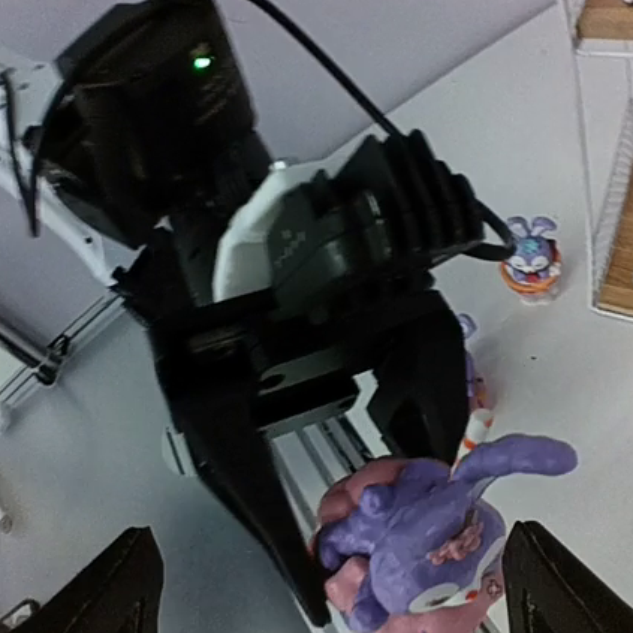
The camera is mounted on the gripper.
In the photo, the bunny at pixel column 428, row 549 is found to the right of the gripper.
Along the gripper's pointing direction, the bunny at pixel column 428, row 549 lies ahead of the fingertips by 1.0 cm.
